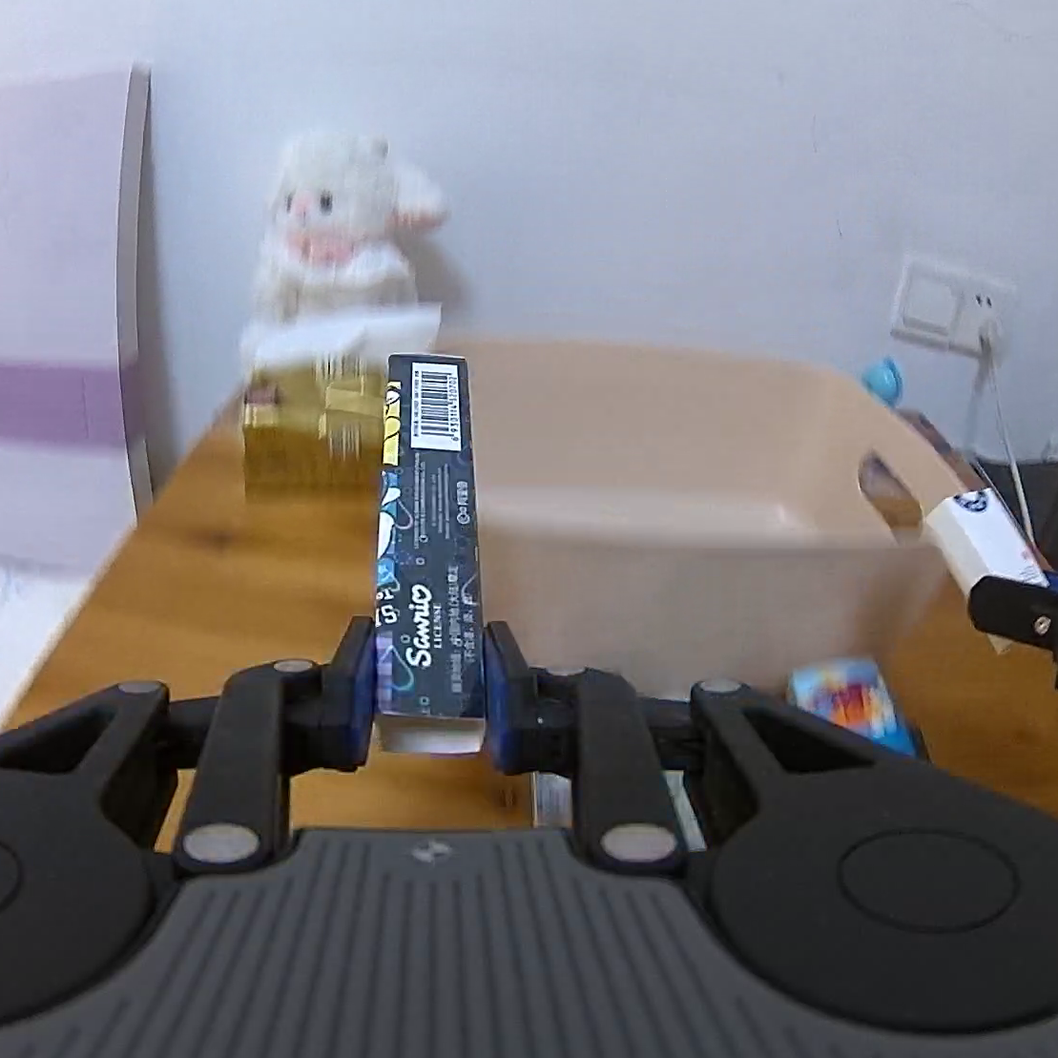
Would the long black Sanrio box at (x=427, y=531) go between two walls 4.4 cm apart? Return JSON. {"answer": true}
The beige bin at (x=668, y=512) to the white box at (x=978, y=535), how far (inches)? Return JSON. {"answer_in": 12}
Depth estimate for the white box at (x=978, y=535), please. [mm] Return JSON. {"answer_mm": 195}
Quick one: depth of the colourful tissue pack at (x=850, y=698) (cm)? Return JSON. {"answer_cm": 28}
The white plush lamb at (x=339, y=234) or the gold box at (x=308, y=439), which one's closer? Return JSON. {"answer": "gold box"}
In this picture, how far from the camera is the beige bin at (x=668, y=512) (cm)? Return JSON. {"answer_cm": 49}
